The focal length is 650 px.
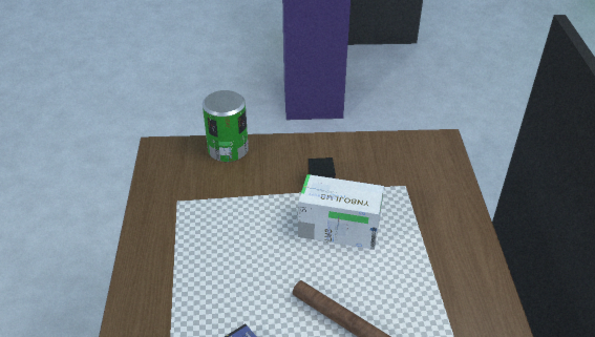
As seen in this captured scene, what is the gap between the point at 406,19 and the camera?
2663 mm

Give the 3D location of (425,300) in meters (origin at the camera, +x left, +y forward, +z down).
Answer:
(-0.188, 0.939, 0.194)

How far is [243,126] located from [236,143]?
0.032 m

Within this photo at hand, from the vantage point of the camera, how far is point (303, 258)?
39.36 inches

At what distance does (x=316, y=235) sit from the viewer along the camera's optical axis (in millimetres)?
1021

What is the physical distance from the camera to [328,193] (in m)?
0.993

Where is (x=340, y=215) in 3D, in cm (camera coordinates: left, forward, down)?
(-6.5, 98.0, 7.2)

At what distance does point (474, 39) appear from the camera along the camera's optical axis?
9.095 feet

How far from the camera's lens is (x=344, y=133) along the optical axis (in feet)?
4.047

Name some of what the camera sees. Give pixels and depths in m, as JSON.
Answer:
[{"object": "box", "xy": [340, 211], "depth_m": 0.974}, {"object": "can", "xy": [226, 125], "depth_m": 1.112}]

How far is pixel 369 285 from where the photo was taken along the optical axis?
3.152ft

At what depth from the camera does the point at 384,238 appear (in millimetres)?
1031
